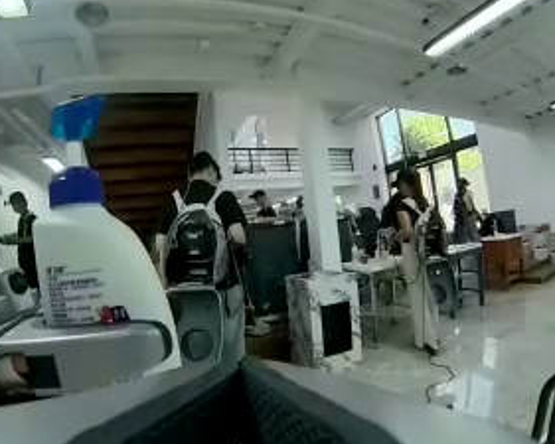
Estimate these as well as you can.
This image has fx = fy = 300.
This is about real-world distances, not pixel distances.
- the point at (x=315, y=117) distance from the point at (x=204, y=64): 1.20 m.
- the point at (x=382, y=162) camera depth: 6.70 m.
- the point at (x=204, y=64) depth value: 2.43 m.
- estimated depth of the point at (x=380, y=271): 2.74 m.
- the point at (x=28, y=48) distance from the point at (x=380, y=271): 3.62 m.
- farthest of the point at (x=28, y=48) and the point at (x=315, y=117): The point at (x=315, y=117).
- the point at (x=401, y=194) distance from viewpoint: 2.65 m.
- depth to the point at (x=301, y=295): 2.38 m.
